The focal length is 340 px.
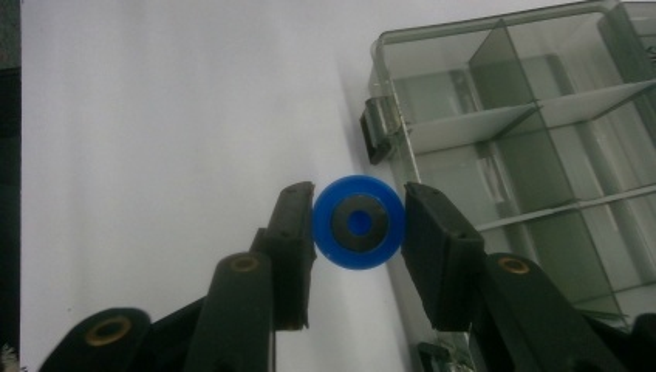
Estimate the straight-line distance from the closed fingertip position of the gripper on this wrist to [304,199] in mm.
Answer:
30

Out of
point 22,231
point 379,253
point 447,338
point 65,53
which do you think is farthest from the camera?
point 65,53

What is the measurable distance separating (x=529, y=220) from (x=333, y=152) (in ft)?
0.357

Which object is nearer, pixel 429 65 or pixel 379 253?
pixel 379 253

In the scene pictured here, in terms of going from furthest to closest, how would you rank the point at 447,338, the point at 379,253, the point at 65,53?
the point at 65,53 → the point at 447,338 → the point at 379,253

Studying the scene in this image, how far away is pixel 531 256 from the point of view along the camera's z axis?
0.574ft

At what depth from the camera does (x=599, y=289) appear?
0.140m

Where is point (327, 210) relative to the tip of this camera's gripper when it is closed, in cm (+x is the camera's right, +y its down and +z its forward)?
(-0.9, 0.0, -2.5)

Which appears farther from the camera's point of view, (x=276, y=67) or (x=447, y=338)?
(x=276, y=67)

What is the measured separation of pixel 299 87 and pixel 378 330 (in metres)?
0.137

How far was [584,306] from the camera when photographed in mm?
149

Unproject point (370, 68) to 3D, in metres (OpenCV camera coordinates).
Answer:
(0.026, -0.069, 0.199)

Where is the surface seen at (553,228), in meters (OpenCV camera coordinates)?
(0.107, 0.020, 0.158)

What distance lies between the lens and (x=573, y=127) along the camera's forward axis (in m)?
0.196

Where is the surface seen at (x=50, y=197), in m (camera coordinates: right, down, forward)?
(-0.142, 0.006, 0.171)

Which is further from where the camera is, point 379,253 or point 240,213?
point 240,213

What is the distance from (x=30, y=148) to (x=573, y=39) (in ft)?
1.009

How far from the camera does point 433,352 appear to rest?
14.6 centimetres

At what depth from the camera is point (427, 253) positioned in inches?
3.01

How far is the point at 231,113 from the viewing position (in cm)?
18.8

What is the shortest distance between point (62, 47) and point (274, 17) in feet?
0.403

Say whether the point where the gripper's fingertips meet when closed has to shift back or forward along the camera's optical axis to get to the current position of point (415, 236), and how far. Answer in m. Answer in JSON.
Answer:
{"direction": "back", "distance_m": 0.029}

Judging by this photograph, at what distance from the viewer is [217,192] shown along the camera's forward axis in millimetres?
176

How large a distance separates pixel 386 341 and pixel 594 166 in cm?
15.4

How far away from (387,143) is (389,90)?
24 millimetres

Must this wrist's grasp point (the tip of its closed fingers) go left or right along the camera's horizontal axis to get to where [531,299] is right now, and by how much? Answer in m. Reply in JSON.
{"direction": "right", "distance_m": 0.026}

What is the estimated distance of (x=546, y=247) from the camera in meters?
0.167
